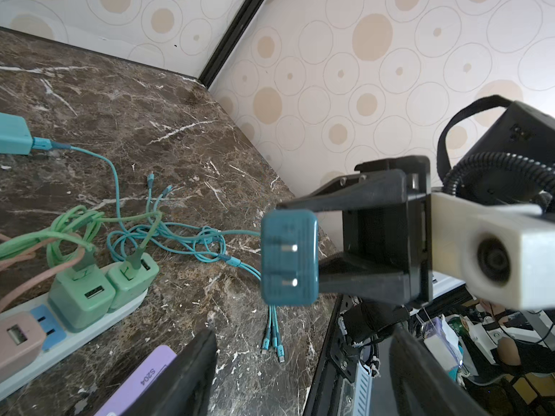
Query: If every pixel's y is replaced by the image height minus y, which side of the white power strip at (76,340) does the purple power strip at (162,355) land on, right or left?
Options: right | left
Result: right
Query: Within the frame, could more equal-width items be lined up side by side to the right of the purple power strip at (162,355) than to its left?
Options: no | yes
Result: yes
Query: Consider two claims. First: the plug at (16,335) is farther from the lens than the purple power strip at (162,355). Second: the purple power strip at (162,355) is farther from the lens than the plug at (16,335). Which one is wrong, the second claim or the first claim?
Options: the second claim | the first claim
Result: the first claim
Query: A crop window starts centred on the image; to bring it closer to the plug at (16,335), should it slide left or right?
Options: right | left
Result: left
Query: If a fog effect that thickens with distance were added to this image, which of the purple power strip at (162,355) or the plug at (16,335) would look more washed out?
Options: the plug | the purple power strip
Result: the purple power strip
